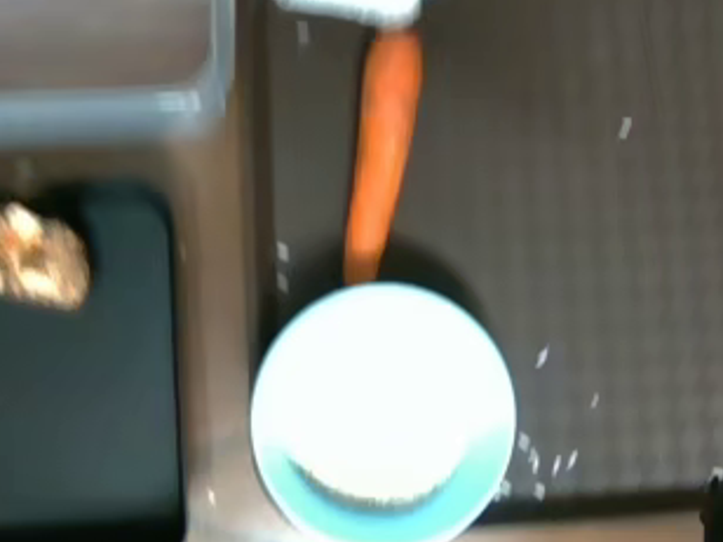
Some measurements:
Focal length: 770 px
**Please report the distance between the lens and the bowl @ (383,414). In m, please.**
Approximately 0.378 m

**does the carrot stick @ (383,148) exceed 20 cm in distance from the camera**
Yes

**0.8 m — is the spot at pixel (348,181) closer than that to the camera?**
Yes

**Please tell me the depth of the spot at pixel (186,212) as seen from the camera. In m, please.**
Approximately 0.390 m

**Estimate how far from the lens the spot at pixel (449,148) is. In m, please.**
Approximately 0.403 m

